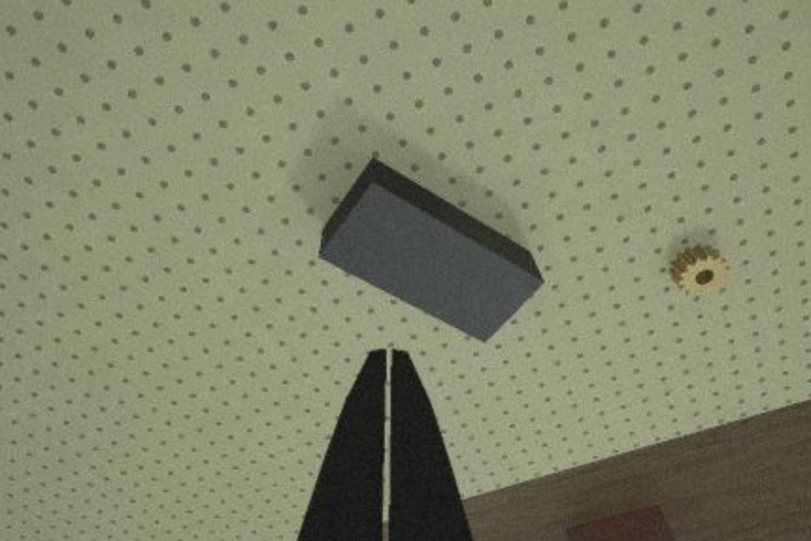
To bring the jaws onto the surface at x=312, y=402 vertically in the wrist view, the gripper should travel 142 mm down.
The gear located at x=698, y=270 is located 183 mm from the end effector's fingertips.
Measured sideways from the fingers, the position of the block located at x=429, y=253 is 16 mm to the right.
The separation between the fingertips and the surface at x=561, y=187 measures 136 mm.
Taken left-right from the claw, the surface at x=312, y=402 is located 45 mm to the left.
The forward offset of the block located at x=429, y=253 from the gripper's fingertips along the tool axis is 87 mm.
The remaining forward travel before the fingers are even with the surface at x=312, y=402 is 110 mm.
